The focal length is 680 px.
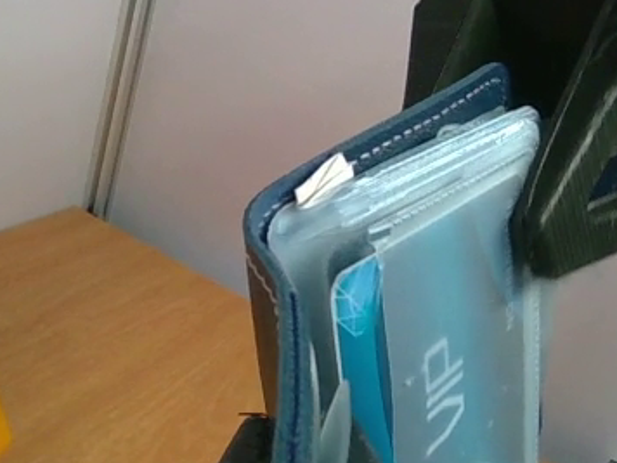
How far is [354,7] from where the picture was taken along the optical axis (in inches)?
29.00

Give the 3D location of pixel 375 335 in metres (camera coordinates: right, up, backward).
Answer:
(0.010, -0.016, -0.107)

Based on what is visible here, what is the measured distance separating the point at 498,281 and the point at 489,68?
46 mm

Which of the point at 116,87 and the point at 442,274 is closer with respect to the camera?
the point at 442,274

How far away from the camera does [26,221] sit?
840 mm

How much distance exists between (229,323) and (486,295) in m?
0.672

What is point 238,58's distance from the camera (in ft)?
2.641

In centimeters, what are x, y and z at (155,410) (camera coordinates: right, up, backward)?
(-14.0, -16.3, -62.1)

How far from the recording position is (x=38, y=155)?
2.660ft

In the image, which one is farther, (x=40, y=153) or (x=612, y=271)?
(x=40, y=153)

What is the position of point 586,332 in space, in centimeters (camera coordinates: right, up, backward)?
(29.8, -10.8, -73.4)

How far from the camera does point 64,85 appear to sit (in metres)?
0.794

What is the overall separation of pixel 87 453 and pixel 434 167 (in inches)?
20.44

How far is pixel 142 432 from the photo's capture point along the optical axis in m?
0.593

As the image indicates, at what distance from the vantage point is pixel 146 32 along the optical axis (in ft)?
2.758

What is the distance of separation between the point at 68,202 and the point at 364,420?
2.816 ft

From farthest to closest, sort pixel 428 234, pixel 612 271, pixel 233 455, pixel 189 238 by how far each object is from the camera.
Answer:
pixel 189 238 > pixel 612 271 > pixel 428 234 > pixel 233 455

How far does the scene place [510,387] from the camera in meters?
0.139

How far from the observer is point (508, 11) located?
178 mm

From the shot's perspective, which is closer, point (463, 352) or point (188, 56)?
point (463, 352)

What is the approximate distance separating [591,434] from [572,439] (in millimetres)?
22

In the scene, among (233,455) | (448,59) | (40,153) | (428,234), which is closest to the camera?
(233,455)

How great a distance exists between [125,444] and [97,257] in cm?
30.4
